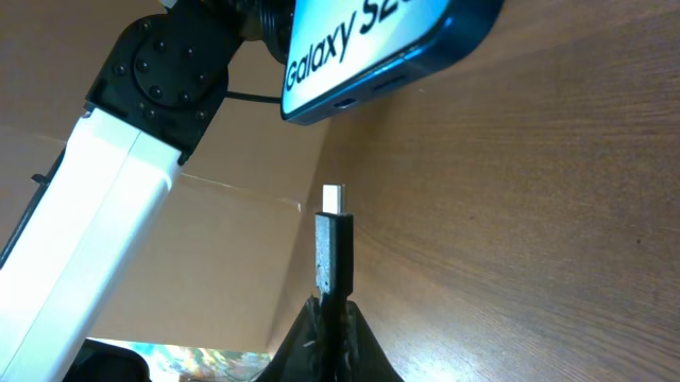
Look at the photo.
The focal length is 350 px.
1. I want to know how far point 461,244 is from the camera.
Around 39.2 centimeters
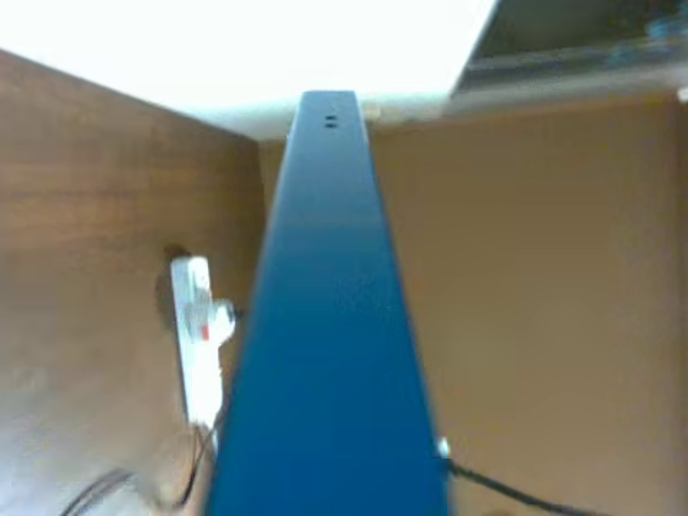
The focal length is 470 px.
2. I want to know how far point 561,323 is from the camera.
Around 86.8 centimeters
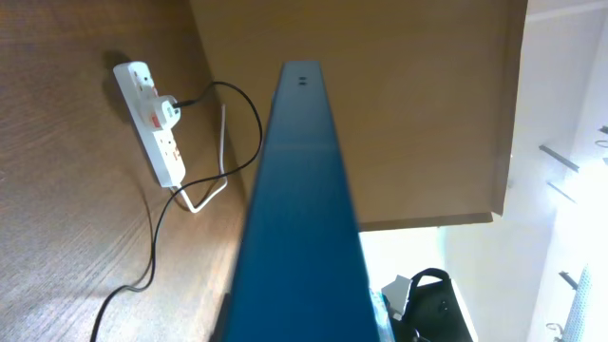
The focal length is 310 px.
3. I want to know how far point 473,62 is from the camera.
Around 76.7 centimeters
